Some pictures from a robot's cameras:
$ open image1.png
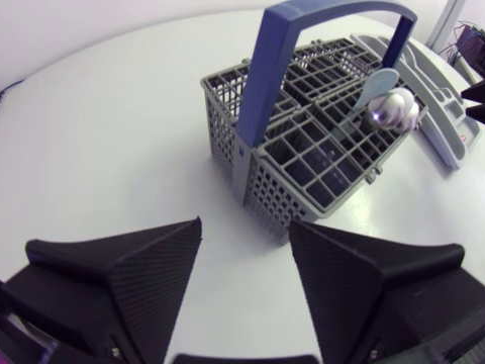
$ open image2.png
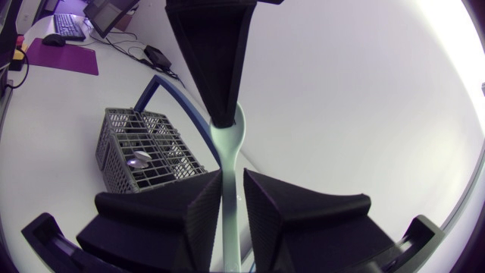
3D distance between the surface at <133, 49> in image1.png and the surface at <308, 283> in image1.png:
51.8 cm.
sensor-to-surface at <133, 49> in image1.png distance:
39.2 cm.
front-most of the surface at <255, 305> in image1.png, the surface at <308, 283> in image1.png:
The surface at <308, 283> in image1.png.
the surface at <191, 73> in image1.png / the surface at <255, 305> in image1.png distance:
35.9 cm.
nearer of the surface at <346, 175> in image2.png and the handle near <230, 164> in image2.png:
The handle near <230, 164> in image2.png.
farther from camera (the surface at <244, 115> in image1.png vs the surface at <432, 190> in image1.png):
The surface at <432, 190> in image1.png.
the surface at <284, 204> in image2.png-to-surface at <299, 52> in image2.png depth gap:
65.9 cm.
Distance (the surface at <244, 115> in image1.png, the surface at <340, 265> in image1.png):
11.1 cm.
